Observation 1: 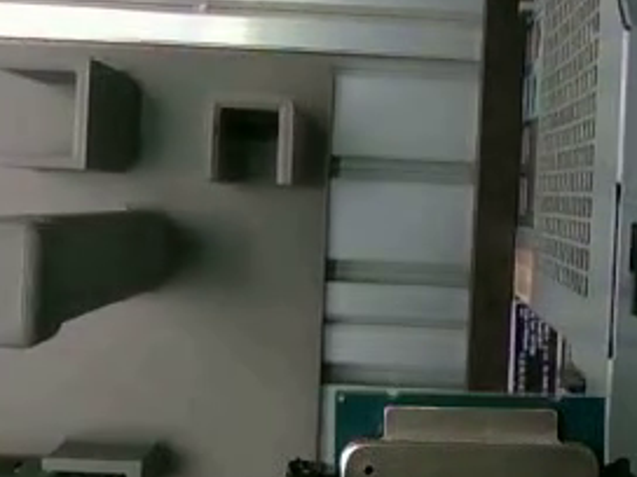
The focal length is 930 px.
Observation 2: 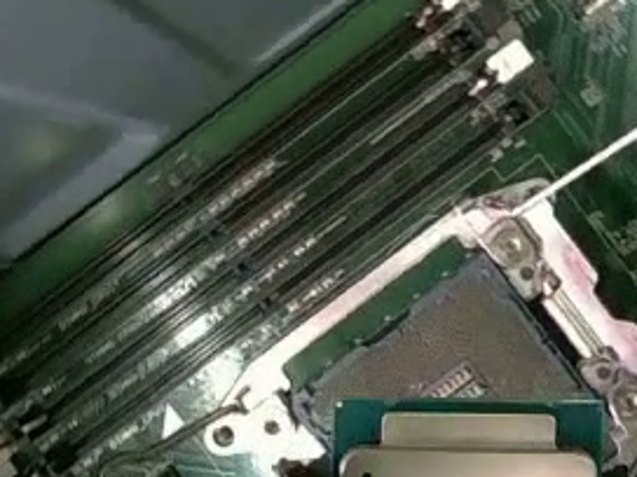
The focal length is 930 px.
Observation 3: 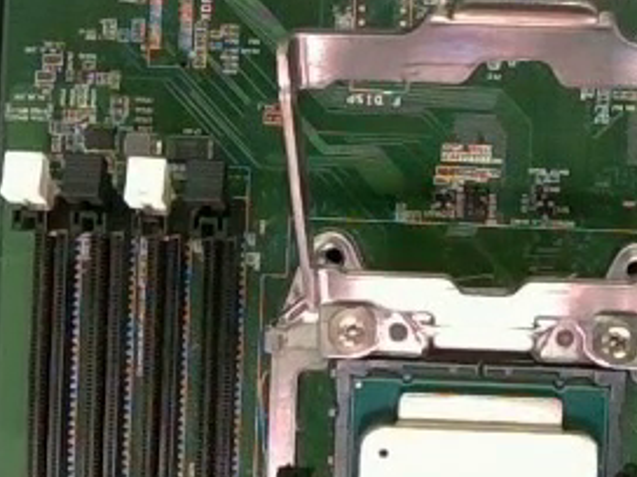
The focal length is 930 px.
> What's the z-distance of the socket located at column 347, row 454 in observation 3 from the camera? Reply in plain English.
It's about 0.170 m away.
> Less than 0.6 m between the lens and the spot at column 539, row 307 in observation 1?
Yes.
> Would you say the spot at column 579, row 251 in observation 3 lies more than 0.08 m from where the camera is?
Yes.
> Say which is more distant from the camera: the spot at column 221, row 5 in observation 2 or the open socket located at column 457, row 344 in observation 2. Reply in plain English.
The open socket located at column 457, row 344 in observation 2 lies farther out.
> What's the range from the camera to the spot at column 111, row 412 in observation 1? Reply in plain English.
I'd estimate 0.363 m.
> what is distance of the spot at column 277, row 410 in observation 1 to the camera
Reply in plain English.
0.358 m from the camera.
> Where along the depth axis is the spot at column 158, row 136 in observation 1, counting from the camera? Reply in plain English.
I'd estimate 0.356 m.
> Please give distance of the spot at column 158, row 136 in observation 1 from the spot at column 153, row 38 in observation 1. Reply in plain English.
Around 0.038 m, point to point.
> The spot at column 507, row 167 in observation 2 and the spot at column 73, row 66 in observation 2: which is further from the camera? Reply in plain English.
My answer is the spot at column 507, row 167 in observation 2.
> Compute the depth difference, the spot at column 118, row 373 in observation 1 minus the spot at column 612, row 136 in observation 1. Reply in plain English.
0.171 m.
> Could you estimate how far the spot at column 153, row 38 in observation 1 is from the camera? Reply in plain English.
0.359 m, roughly.
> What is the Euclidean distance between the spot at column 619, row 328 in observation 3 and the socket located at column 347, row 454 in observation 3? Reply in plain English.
About 0.054 m.
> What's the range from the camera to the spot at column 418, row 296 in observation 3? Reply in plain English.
The camera is 0.165 m from the spot at column 418, row 296 in observation 3.
